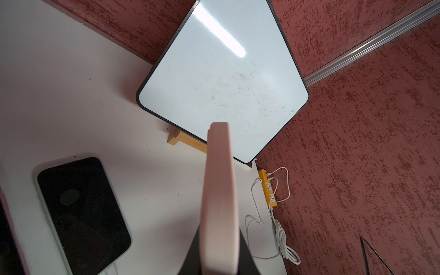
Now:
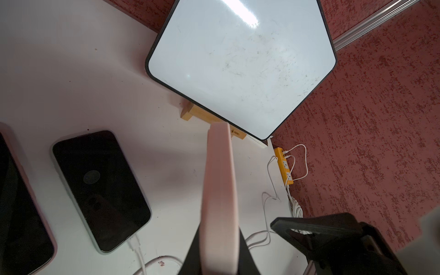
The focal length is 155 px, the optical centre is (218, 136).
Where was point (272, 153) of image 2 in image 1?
[256, 175]
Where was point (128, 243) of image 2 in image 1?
[105, 272]
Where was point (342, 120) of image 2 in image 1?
[318, 146]
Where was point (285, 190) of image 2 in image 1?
[268, 212]
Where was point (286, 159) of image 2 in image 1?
[269, 181]
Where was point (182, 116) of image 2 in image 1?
[169, 141]
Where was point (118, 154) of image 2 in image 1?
[102, 180]
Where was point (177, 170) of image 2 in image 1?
[160, 194]
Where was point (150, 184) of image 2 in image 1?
[132, 209]
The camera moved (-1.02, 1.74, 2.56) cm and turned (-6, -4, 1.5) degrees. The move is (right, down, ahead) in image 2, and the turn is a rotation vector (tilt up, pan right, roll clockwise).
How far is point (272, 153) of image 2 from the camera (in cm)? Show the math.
Same point in image 1: (256, 175)
Lens distortion: small
Corrected for the turn = (256, 175) rotated by (6, 4, -1.5) degrees = (268, 158)
Shift in y = 158 - 153 = 5 px, too small to triangulate
Depth: about 68.5 cm
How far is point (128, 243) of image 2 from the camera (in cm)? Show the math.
Same point in image 1: (105, 272)
Lens distortion: small, but non-square pixels can throw off triangulation
Depth: about 21.8 cm
